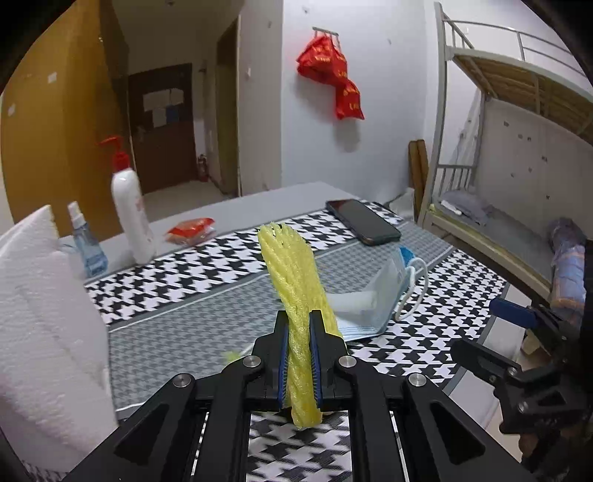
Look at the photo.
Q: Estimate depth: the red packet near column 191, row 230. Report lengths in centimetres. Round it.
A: Around 34 cm.
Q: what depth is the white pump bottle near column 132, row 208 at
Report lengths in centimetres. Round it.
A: Somewhere near 25 cm.
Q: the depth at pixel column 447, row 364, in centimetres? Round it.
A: Pixel column 447, row 364 sits about 17 cm away.
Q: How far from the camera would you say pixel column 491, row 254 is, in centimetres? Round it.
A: It's about 91 cm away.
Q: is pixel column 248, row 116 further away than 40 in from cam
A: yes
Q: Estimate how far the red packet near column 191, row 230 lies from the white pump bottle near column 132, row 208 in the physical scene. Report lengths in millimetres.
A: I'd say 109 mm.
